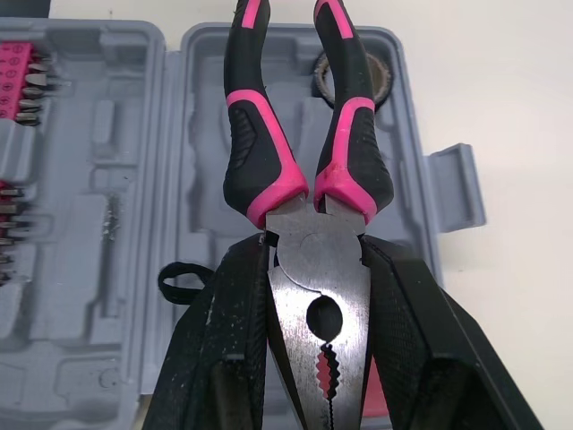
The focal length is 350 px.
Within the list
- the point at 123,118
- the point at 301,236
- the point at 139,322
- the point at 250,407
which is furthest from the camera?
the point at 123,118

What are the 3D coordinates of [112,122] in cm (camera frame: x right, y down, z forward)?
(-8.9, -4.8, 17.7)

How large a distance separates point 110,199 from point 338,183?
0.12 metres

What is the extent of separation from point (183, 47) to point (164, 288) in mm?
125

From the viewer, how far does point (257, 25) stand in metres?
0.11

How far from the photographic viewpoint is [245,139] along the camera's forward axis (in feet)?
0.32

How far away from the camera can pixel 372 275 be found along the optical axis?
0.266 ft

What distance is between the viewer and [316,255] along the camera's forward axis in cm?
8.3

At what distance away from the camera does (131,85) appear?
0.19 meters

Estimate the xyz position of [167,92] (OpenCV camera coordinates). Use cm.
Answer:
(-6.0, -6.2, 17.4)

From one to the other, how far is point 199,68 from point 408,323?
0.581 ft

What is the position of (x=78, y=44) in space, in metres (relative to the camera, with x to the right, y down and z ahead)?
(-0.112, -0.093, 0.186)

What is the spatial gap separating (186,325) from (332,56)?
0.10 meters

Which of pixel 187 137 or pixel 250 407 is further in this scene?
pixel 187 137

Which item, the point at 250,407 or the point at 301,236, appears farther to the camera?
the point at 301,236

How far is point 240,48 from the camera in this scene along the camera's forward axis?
110 millimetres

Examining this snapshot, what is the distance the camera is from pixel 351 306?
76 millimetres

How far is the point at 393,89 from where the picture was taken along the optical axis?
18.8 centimetres

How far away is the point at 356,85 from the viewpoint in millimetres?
111

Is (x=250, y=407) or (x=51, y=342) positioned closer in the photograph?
(x=250, y=407)

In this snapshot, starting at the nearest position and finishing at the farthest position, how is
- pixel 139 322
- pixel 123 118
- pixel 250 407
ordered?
1. pixel 250 407
2. pixel 139 322
3. pixel 123 118

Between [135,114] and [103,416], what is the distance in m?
0.14

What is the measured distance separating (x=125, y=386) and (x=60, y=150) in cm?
12.0
